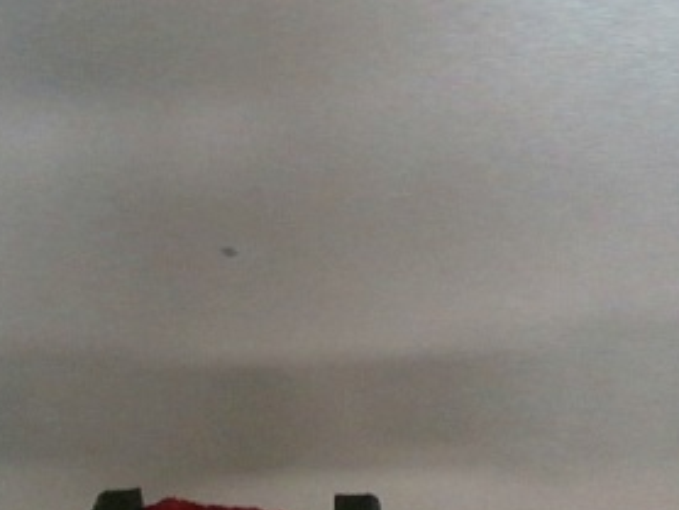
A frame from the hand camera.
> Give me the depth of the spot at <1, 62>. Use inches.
7.8 inches.
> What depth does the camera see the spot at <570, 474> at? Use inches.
8.6 inches.
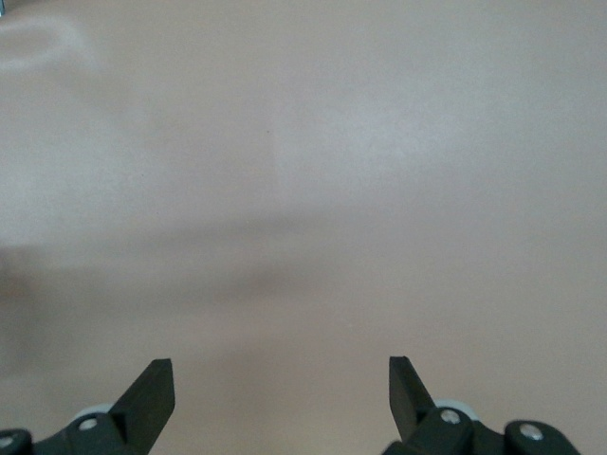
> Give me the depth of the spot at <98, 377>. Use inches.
27.1 inches.
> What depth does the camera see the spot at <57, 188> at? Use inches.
24.8 inches.
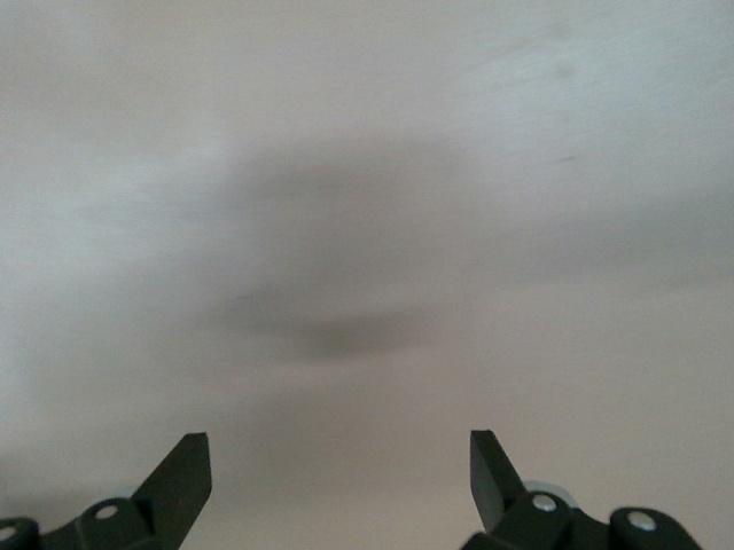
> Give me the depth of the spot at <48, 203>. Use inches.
12.1 inches.
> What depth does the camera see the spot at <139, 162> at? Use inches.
11.4 inches.
